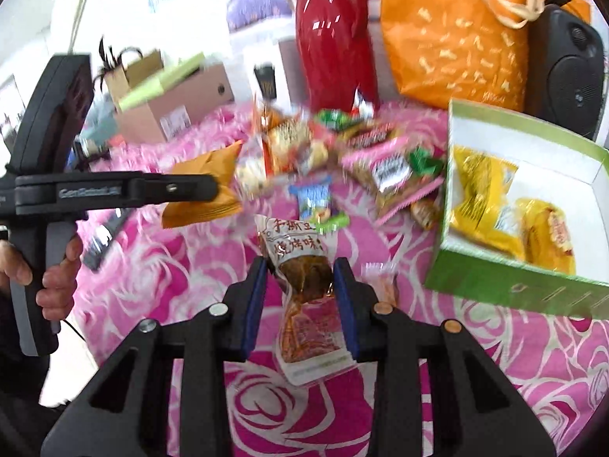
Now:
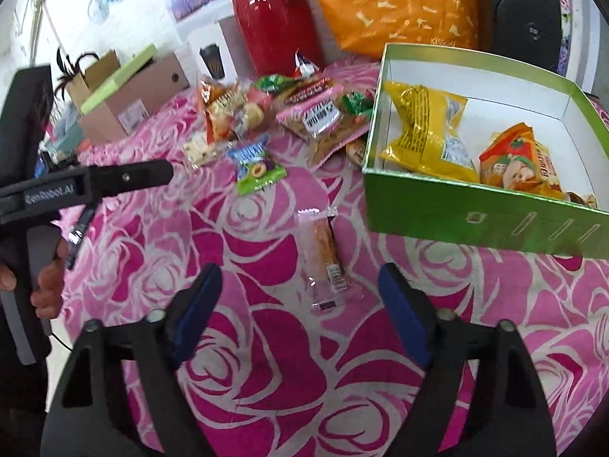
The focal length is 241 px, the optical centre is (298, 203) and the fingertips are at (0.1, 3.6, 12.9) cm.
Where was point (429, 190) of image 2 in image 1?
[489, 263]
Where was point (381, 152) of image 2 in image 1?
[448, 222]
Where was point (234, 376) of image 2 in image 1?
[287, 413]
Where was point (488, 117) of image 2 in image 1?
[531, 183]
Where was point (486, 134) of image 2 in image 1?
[528, 199]
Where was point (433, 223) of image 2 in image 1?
[480, 287]
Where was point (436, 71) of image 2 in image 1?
[494, 134]
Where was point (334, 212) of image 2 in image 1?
[395, 268]
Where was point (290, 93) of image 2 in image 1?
[352, 135]
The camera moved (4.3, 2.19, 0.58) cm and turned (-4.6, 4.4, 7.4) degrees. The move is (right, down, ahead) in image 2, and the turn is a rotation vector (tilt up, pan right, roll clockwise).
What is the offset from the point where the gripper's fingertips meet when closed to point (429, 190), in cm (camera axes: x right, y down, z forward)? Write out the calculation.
In image 1: (489, 263)
Lens distortion: too large to triangulate
Depth by eye ≈ 11.5 cm
Right of the camera ≈ 7.0 cm
Down from the camera ≈ -0.7 cm
Offset = (right, down, depth) - fingertips = (7.0, -0.7, 11.5) - (0.1, 3.6, 12.9) = (6.9, -4.3, -1.4) cm
Between the fingers? no
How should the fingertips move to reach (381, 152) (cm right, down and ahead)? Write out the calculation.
In image 1: (448, 222)
Lens distortion: too large to triangulate
Depth by eye ≈ 17.3 cm
Right of the camera ≈ 6.3 cm
Down from the camera ≈ -3.8 cm
Offset = (right, down, depth) - fingertips = (6.3, -3.8, 17.3) - (0.1, 3.6, 12.9) = (6.2, -7.4, 4.4) cm
Between the fingers? no
